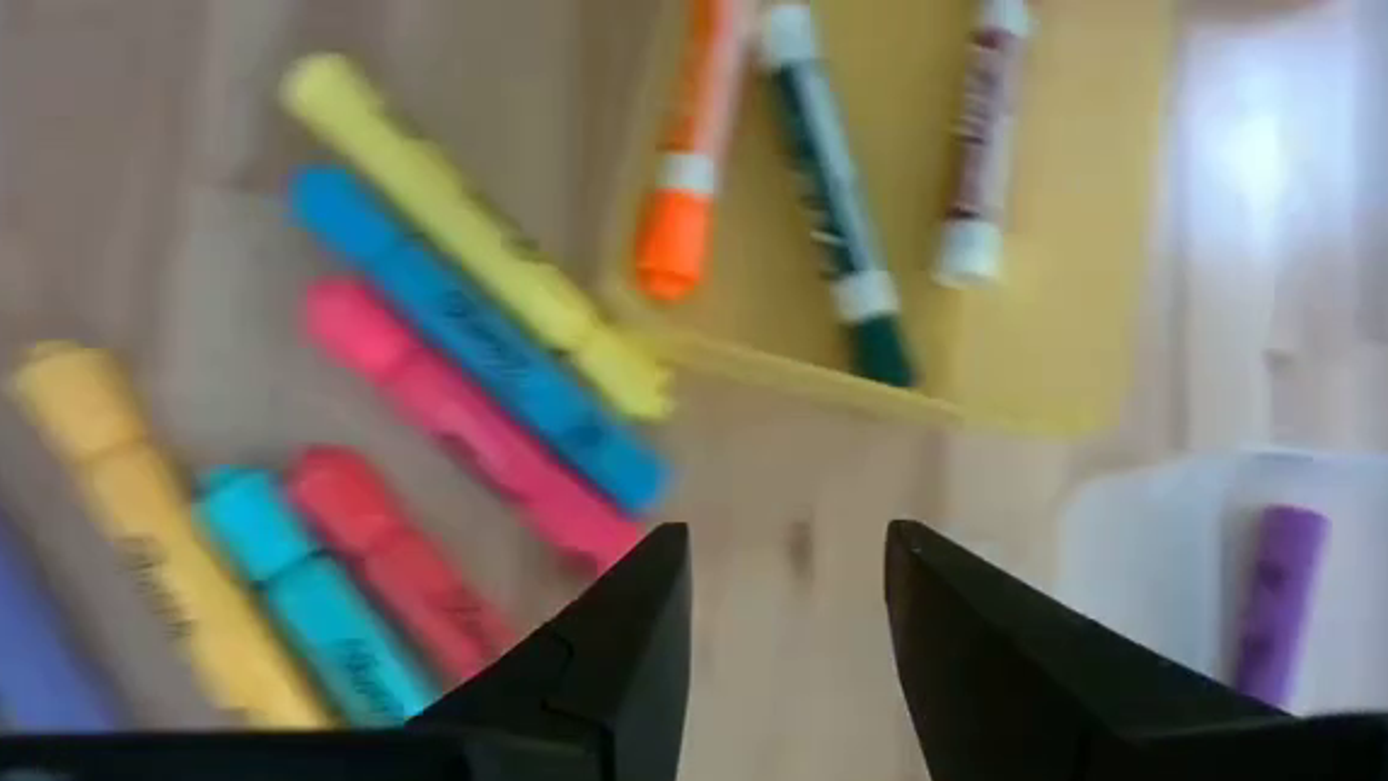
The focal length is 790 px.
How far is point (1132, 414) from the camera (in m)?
0.272
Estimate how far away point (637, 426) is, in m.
0.223
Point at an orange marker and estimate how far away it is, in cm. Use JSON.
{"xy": [675, 228], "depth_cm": 21.3}
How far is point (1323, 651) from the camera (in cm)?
28.7
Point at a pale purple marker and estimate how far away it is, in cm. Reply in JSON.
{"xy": [1294, 528], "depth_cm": 27.8}
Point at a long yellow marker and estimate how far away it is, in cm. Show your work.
Pixel: (332, 97)
Endpoints: (296, 63), (658, 416)
Size in pixels = sqrt((658 - 296)**2 + (416 - 63)**2) = 506 px
True size ~ 12.4 cm
Distance = focal length * true size / size in pixels = 790 * 12.4 / 506 = 19.4 cm
